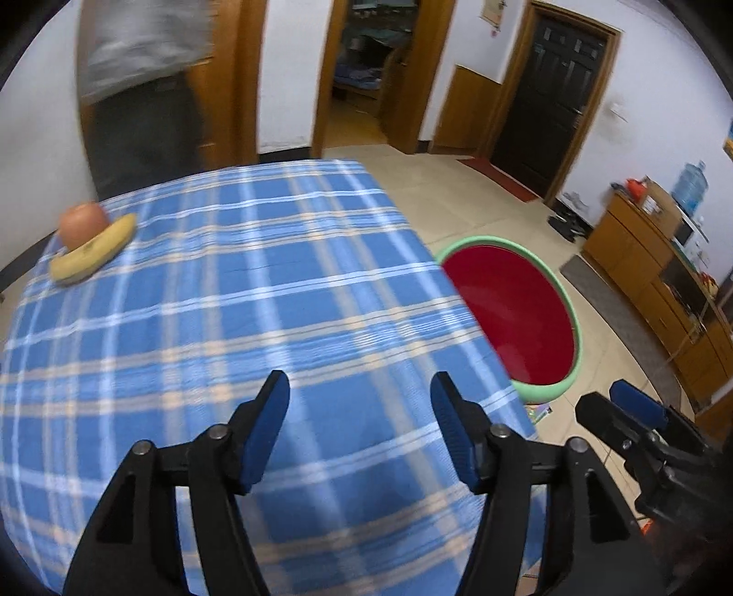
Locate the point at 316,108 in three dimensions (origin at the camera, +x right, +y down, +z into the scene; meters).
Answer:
(-0.280, -1.161, 1.372)

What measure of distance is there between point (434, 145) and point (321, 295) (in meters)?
2.485

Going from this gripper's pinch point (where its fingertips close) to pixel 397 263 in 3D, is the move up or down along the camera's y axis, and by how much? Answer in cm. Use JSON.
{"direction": "up", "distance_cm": 7.5}

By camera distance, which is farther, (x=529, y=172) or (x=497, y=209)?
(x=529, y=172)

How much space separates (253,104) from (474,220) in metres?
1.421

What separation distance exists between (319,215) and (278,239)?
2.47 inches

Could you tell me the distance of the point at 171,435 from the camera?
0.141 m

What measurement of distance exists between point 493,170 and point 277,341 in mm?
2831

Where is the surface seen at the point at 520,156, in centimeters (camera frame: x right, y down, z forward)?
(156.6, -146.0, 220.7)

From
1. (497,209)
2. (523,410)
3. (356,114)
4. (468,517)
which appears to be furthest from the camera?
(356,114)

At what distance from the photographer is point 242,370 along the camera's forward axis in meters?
0.185

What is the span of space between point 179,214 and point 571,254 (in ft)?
7.080

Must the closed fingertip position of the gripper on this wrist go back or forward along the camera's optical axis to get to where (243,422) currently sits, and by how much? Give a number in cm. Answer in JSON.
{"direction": "back", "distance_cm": 5.3}

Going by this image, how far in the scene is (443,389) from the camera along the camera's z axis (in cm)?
10.2

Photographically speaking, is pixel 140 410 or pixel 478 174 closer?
pixel 140 410

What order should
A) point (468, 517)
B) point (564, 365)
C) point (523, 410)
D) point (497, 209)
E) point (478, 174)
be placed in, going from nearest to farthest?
point (468, 517), point (523, 410), point (564, 365), point (497, 209), point (478, 174)

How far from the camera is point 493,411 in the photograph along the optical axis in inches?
7.62

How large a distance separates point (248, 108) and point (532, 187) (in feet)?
8.279

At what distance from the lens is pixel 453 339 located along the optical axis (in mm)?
233

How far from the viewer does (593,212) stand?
1728 millimetres

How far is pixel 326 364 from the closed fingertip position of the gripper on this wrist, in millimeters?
76

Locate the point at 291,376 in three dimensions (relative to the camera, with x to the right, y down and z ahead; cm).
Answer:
(-5.1, 5.2, 19.0)

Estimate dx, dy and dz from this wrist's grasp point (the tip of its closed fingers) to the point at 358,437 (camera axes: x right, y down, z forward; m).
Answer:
(-0.003, 0.053, 0.039)

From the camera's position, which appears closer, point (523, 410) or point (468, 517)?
point (468, 517)

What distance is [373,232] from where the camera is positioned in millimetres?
309

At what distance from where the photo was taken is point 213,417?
0.158 m

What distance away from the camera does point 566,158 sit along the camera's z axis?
5.800ft
